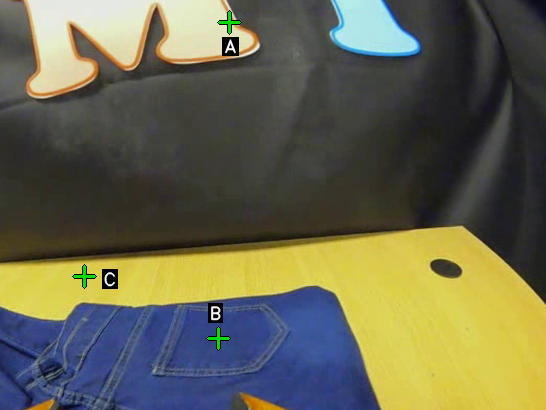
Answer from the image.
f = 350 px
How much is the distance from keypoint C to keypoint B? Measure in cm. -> approx. 31.1 centimetres
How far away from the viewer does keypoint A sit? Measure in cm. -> approx. 45.1 centimetres
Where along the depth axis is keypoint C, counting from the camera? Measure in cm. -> approx. 48.0 centimetres
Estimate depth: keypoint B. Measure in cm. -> approx. 31.1 centimetres
